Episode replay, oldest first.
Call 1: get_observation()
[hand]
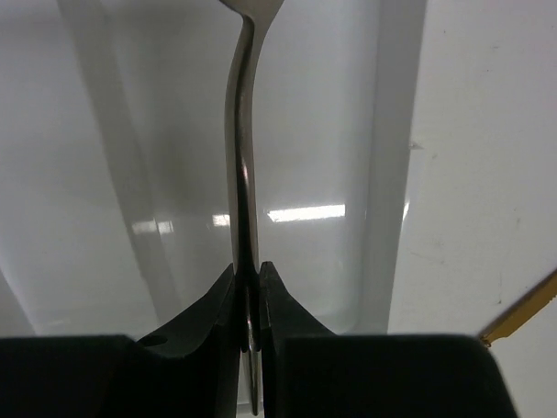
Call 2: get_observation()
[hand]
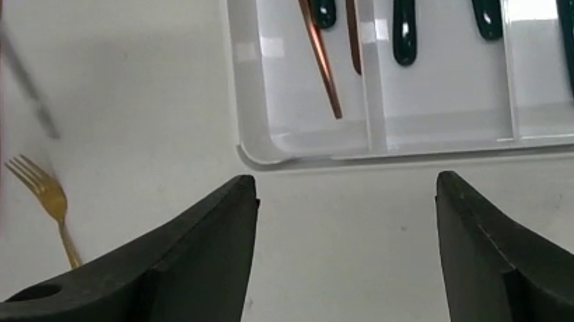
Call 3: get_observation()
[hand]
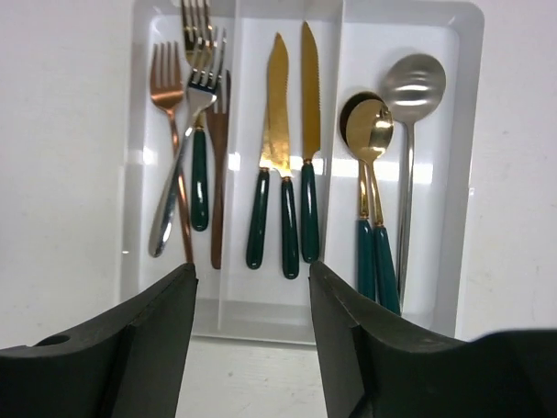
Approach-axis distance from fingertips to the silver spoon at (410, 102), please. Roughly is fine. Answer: 174 millimetres forward.
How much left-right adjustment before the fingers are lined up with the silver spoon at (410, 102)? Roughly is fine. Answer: From here, 121 millimetres to the right.
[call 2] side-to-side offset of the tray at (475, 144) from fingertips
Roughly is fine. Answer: 70 millimetres to the right, roughly.
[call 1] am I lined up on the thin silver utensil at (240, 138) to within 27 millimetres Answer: no
